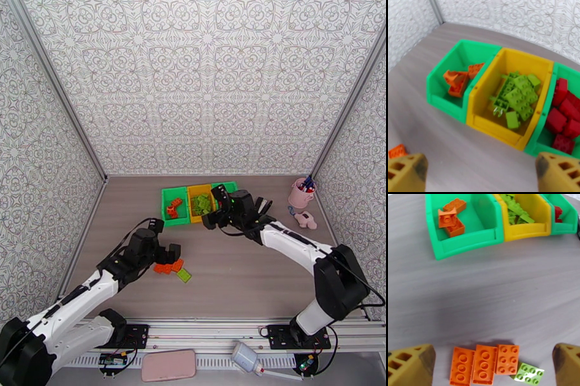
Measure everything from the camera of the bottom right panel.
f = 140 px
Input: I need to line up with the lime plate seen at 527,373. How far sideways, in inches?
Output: right by 2.1 in
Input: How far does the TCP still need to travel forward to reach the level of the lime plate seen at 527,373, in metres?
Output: around 0.034 m
